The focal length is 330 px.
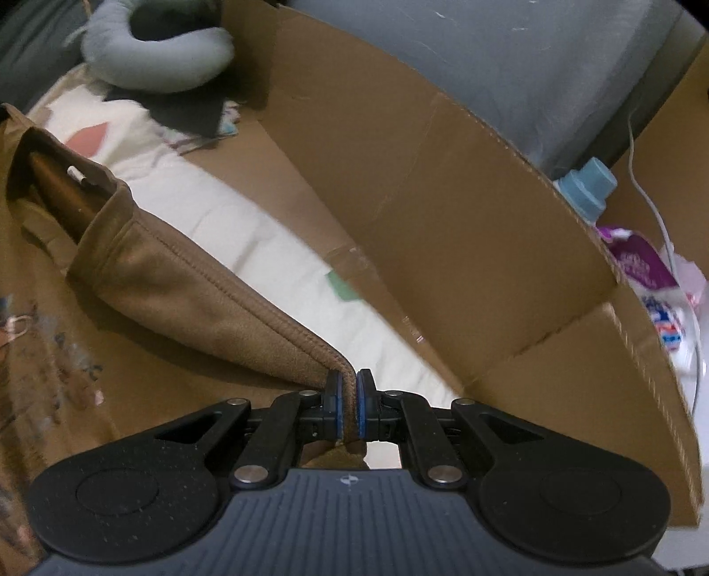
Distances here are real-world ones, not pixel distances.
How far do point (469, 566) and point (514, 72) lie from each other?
1.232ft

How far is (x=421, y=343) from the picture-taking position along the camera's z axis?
378mm

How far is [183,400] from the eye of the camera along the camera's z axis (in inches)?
6.33

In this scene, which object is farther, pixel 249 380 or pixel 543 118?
pixel 543 118

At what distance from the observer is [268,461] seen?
0.058m

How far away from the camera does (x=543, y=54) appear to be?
8.49 inches

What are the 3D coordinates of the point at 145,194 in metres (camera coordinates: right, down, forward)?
(-0.251, -0.123, 0.330)

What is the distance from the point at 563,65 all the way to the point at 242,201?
396 mm

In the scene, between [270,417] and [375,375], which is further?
[375,375]

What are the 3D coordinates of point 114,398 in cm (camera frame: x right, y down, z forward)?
(-14.0, 6.1, 15.0)

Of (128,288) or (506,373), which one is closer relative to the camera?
(128,288)

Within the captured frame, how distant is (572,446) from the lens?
0.056m

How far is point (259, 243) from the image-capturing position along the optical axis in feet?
1.191

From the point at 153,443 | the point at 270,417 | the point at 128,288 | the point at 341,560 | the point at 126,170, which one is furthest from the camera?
the point at 126,170

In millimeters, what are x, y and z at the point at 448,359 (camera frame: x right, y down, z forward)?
(114, 76, 372)

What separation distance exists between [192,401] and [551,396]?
301 millimetres

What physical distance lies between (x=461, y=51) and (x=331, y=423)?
15.24 inches

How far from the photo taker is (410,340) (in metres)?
0.374

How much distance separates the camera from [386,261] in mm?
396

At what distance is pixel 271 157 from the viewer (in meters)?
0.451

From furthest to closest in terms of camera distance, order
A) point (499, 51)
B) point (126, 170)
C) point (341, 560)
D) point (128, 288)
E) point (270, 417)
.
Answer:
point (126, 170), point (499, 51), point (128, 288), point (270, 417), point (341, 560)

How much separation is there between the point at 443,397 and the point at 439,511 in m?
0.320

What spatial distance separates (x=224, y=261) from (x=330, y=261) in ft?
0.410
